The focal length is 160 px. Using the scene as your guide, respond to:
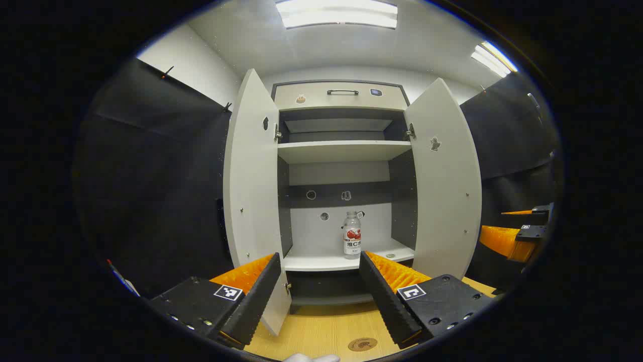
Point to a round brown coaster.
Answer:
(362, 344)

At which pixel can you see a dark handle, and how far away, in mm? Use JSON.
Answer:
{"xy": [343, 91], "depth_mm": 495}

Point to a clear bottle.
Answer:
(352, 235)

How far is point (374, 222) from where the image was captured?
0.701 meters

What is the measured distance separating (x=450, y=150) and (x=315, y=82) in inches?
21.02

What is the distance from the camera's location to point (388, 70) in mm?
1425

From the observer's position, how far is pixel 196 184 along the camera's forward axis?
715mm

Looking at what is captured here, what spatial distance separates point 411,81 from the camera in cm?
140.6

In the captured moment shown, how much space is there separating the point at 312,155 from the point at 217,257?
926 mm

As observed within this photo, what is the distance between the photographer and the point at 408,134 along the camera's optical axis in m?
0.481

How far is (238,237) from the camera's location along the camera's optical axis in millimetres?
217

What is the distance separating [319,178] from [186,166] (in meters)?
0.738

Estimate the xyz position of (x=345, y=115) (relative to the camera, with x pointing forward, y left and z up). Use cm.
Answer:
(55.7, -9.3, 29.0)

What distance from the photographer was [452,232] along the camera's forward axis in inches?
10.97

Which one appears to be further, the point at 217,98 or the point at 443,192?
the point at 217,98

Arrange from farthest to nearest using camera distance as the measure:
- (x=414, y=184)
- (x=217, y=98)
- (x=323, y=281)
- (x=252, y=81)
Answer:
(x=217, y=98)
(x=323, y=281)
(x=414, y=184)
(x=252, y=81)

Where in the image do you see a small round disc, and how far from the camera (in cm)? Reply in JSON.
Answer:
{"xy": [391, 255], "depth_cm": 48.5}

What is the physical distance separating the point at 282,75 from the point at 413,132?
1.894m

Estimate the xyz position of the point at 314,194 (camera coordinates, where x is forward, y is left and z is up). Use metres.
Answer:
(0.710, 0.029, -0.059)

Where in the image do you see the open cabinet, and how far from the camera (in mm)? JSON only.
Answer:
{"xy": [346, 151], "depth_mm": 555}

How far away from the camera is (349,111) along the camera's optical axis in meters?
0.521

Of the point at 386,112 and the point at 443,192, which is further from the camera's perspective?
the point at 386,112
